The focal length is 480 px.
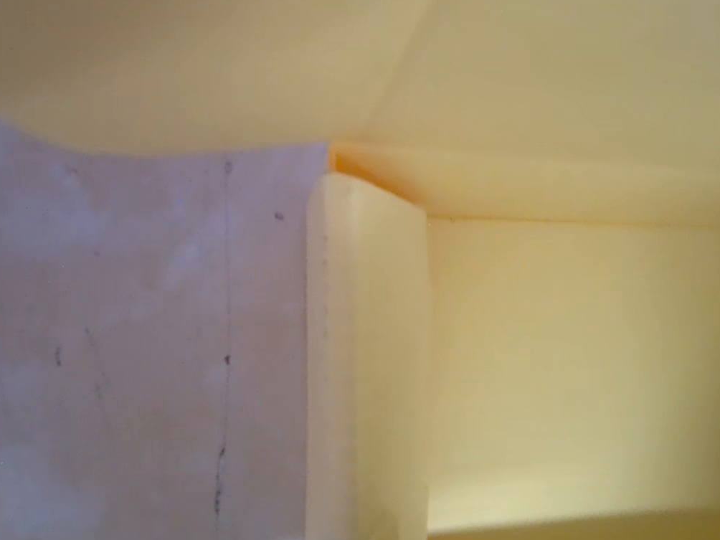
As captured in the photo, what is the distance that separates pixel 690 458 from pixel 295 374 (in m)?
0.113

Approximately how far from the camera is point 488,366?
12.6cm

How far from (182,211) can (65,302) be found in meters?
0.032

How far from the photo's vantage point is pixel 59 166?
0.109 metres

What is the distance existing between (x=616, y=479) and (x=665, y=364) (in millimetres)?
33

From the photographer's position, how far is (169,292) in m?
0.113

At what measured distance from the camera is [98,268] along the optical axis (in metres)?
0.109

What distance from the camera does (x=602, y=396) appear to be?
130 mm

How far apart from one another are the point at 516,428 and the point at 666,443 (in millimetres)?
45

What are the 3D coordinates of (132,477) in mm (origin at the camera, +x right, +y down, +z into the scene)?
(-53, 45, 108)

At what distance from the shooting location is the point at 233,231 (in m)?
0.117

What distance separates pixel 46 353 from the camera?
10.6 cm

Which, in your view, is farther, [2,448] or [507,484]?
[507,484]

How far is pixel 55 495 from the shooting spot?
10.4cm

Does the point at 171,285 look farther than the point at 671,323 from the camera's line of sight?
No

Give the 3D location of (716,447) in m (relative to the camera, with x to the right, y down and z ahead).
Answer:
(0.101, 0.048, 0.135)

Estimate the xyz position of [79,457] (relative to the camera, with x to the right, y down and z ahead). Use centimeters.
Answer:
(-6.3, 4.0, 10.6)

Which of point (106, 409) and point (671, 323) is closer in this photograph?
point (106, 409)

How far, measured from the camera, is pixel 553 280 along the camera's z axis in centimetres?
12.9

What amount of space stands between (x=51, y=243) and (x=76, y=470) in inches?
1.88

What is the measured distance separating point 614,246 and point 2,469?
0.157 m
